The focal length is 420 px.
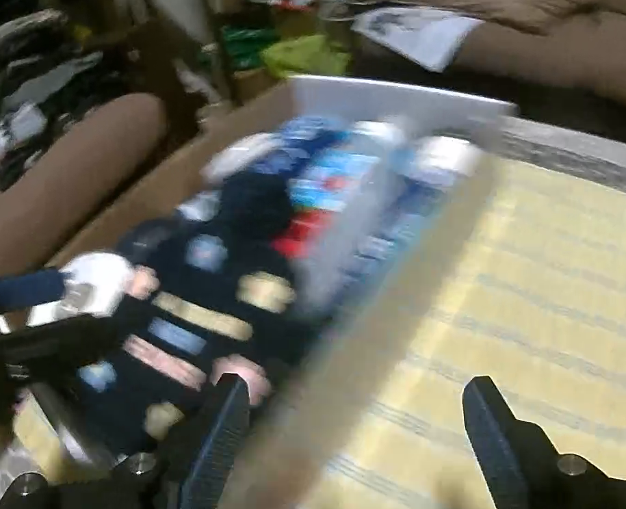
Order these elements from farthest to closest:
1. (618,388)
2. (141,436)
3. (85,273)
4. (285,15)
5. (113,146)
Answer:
(285,15)
(113,146)
(85,273)
(618,388)
(141,436)

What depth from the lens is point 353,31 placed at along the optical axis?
105.0cm

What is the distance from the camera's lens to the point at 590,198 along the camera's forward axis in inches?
14.21

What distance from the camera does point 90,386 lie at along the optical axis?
0.672 ft

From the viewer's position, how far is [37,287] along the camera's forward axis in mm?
190

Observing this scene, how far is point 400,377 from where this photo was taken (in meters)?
0.276

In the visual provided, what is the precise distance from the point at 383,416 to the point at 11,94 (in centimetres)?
97.2

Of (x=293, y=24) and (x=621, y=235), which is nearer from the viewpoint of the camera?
(x=621, y=235)

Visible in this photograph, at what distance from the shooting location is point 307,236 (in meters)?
0.255

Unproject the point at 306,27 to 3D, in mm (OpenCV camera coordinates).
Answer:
(-34, -733, 1226)

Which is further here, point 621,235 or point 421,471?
point 621,235

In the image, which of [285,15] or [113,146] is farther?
[285,15]

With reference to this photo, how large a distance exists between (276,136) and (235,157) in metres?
0.048

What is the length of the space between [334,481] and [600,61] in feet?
3.188

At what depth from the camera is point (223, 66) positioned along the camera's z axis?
1.243 metres

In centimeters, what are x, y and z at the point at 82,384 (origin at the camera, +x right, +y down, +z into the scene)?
(-13.3, 7.2, 20.6)

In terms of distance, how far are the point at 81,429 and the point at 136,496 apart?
0.519ft

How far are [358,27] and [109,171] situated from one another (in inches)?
29.17

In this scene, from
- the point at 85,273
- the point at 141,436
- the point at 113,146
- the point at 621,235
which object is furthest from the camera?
the point at 113,146

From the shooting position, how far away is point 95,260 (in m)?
0.284

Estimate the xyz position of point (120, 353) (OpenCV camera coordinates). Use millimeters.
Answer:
(-110, 54, 215)

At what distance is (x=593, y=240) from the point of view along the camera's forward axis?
0.324m

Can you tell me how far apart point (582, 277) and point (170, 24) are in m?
1.624
